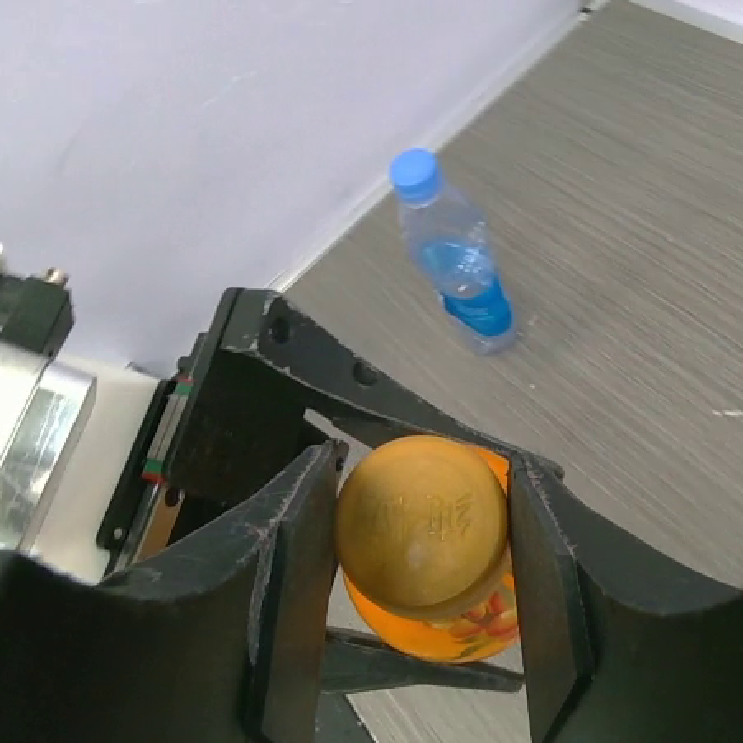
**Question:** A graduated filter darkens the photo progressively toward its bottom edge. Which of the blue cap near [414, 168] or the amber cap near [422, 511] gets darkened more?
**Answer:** The amber cap

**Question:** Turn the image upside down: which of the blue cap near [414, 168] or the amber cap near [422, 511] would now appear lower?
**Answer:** The blue cap

